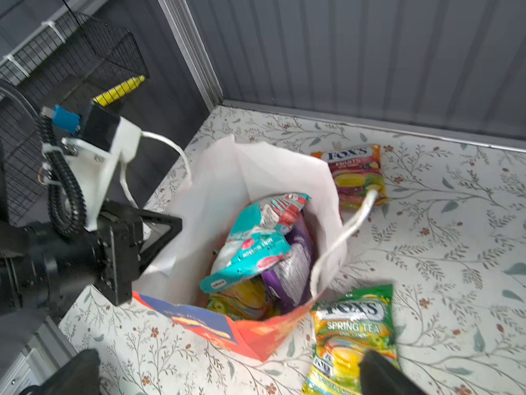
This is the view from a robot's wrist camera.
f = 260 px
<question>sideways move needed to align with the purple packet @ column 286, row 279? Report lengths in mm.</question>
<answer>62 millimetres to the right, more or less.</answer>
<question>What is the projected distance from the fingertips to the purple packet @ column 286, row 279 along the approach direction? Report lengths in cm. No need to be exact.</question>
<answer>18 centimetres from the fingertips.</answer>
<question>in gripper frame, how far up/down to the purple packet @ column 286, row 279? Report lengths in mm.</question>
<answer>It's 111 millimetres down in the gripper's frame.</answer>
